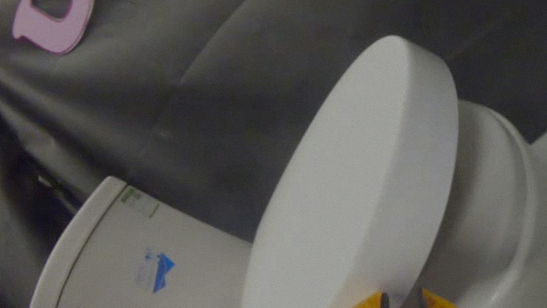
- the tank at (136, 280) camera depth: 0.43 meters
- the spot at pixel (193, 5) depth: 0.60 meters
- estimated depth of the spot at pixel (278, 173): 0.81 meters
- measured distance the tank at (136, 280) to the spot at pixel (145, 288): 0.02 meters
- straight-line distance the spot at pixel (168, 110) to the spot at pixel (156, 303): 0.50 meters
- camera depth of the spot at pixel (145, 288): 0.43 meters
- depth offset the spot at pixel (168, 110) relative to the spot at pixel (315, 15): 0.21 meters
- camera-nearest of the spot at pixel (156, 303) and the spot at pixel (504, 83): the spot at pixel (156, 303)
